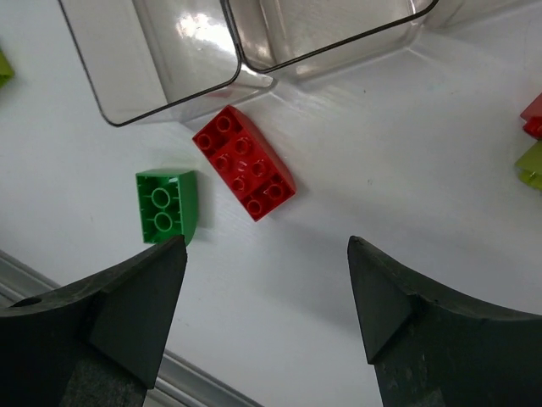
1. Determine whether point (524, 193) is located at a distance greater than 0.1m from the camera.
yes
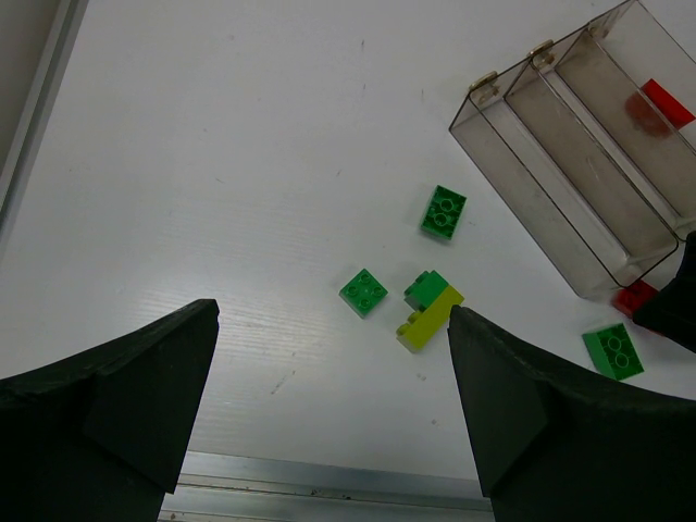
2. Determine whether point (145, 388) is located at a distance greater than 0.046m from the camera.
yes
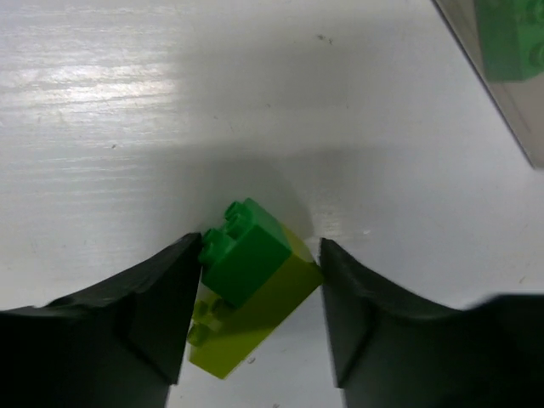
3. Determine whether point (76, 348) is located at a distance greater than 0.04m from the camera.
yes
